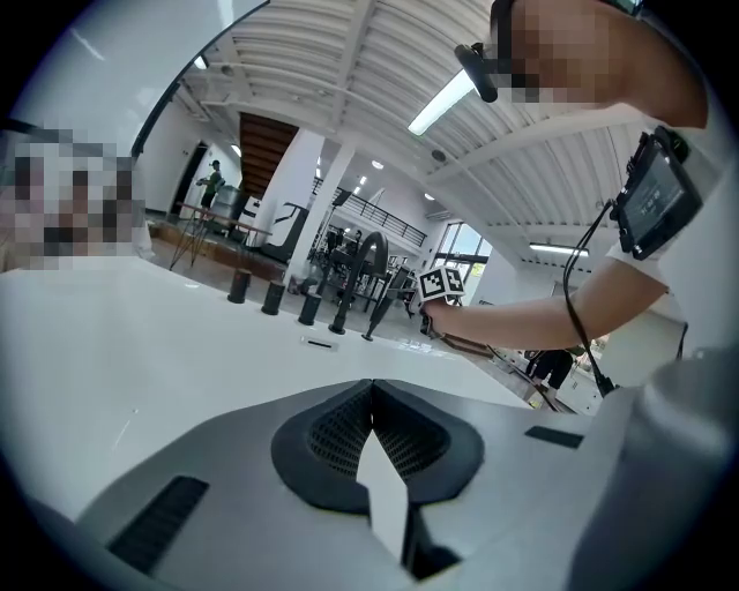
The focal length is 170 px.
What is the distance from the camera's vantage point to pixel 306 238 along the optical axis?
8.603ft

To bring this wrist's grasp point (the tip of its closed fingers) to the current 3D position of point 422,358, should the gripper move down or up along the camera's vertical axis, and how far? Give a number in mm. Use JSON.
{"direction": "down", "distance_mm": 184}

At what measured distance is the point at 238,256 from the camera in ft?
7.738

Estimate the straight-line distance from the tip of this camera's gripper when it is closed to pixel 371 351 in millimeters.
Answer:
435

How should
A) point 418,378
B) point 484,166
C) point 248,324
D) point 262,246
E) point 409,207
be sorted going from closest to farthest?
point 248,324, point 418,378, point 484,166, point 262,246, point 409,207

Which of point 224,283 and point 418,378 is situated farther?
point 224,283

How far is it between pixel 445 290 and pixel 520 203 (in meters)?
3.526

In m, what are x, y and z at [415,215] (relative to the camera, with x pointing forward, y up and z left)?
(4.931, 2.441, -1.332)

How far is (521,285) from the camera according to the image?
13.241 ft

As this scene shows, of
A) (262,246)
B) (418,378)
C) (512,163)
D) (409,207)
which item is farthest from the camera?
(409,207)

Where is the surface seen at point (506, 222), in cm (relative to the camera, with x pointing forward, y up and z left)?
(305.4, 159.0, -291.8)

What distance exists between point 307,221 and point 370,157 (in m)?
1.648

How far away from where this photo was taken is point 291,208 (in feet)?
9.166

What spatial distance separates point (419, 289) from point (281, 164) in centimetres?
340.9

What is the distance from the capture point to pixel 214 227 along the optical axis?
260.0 centimetres

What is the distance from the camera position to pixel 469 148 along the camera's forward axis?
1816 mm

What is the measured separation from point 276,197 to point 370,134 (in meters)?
1.980

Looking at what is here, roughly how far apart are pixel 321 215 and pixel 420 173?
2.026 m

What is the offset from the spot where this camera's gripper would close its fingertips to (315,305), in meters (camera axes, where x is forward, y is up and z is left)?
(0.363, 0.026, 0.162)

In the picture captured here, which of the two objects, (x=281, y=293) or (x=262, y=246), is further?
(x=262, y=246)

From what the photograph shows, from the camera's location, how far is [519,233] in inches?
118.24

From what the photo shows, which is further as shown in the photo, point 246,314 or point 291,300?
point 291,300

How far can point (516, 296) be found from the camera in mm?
4084

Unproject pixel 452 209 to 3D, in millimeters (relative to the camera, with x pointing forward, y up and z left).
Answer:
(3315, 1845, -1727)

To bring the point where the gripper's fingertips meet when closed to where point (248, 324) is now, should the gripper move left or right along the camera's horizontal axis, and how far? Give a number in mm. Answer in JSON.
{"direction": "left", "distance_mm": 296}

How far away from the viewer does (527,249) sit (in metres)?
3.515

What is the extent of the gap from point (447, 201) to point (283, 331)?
385.5cm
